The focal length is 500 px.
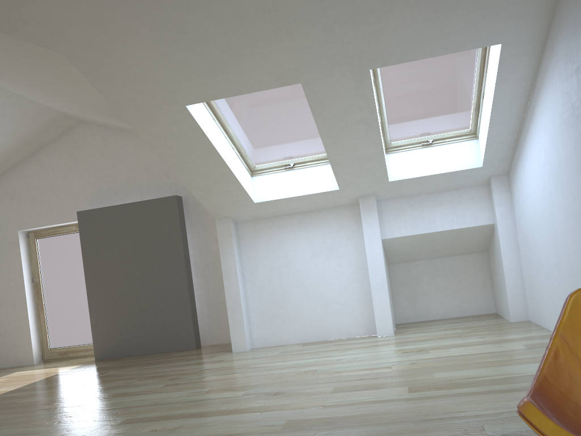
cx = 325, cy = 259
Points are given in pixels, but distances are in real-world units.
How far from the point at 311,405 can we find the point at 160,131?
2.96m

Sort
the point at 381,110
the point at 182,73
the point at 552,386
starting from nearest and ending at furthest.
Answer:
the point at 552,386
the point at 182,73
the point at 381,110

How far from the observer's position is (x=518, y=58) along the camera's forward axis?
4.15 meters

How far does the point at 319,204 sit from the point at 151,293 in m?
2.94

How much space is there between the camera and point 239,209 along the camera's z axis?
625 cm

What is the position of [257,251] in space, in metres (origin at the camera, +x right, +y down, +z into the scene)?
(-0.88, -0.10, 6.53)

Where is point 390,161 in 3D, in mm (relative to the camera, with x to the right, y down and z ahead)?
(758, -1141, 5850)

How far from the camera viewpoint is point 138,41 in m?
3.74

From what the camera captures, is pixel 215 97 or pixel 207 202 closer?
pixel 215 97

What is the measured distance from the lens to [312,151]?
5.87m

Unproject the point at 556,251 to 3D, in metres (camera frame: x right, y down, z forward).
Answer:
(2.05, -0.08, 4.45)

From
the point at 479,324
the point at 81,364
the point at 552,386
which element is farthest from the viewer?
the point at 81,364

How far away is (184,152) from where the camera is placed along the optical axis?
5.07m

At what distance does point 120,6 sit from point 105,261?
474 centimetres

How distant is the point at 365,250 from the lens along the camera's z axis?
6295 mm

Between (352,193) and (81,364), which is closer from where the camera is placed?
(352,193)

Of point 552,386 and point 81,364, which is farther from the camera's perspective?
point 81,364

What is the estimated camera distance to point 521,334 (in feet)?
16.5

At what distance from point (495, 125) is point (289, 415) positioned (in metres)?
3.48

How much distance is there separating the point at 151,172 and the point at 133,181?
336 millimetres

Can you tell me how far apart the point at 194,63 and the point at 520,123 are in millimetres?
3134

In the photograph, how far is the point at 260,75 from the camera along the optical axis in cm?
415

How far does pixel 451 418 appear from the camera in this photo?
109 inches
